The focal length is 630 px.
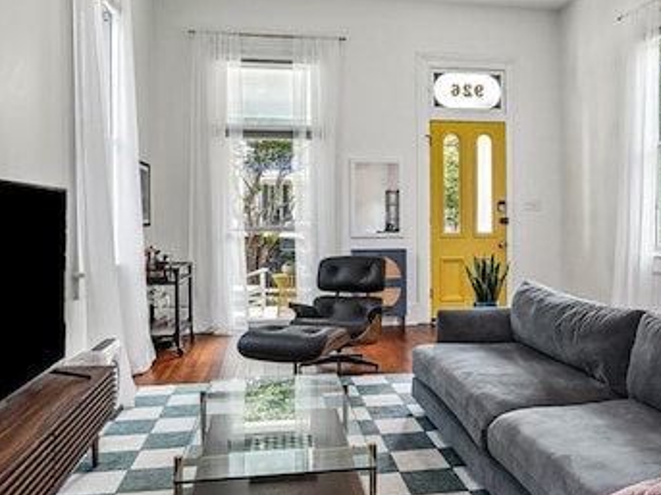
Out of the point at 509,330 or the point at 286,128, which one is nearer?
the point at 509,330

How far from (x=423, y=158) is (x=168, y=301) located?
2698 millimetres

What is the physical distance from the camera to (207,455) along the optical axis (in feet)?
7.29

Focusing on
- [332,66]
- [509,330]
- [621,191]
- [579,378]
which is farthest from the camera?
[332,66]

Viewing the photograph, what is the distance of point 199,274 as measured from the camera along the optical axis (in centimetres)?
588

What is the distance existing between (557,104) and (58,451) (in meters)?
5.56

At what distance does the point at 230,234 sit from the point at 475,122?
8.65 feet

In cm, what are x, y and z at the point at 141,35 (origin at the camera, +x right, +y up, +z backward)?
(-155, 176, -523)

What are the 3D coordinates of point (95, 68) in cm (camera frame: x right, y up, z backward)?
(-129, 99, -351)

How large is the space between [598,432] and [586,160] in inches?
167

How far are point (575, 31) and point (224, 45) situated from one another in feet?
11.0

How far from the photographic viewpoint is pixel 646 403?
2268mm

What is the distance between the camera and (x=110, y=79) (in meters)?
4.31

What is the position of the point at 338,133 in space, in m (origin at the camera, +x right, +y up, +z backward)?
(0.08, 1.08, -5.89)

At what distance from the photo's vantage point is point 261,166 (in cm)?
591

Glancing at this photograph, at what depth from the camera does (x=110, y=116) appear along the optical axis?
4.09m

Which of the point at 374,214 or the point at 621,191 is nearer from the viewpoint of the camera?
the point at 621,191

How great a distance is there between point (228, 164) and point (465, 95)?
2.45 metres

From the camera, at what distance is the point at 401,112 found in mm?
6017

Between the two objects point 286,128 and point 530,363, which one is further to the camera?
point 286,128

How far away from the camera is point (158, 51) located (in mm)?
5750

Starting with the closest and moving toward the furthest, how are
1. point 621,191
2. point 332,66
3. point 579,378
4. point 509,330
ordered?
point 579,378
point 509,330
point 621,191
point 332,66

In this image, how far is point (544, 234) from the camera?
6248 mm
